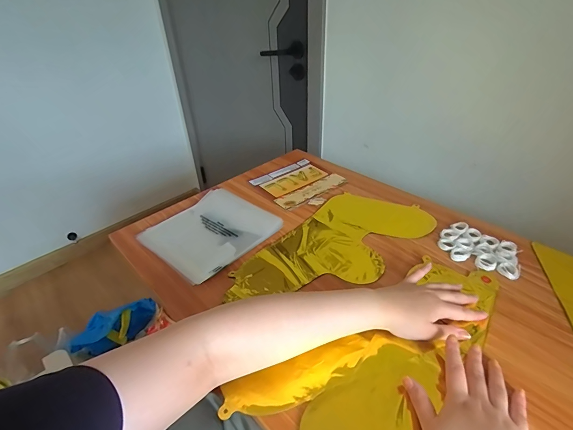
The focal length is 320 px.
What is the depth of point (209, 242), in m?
0.637
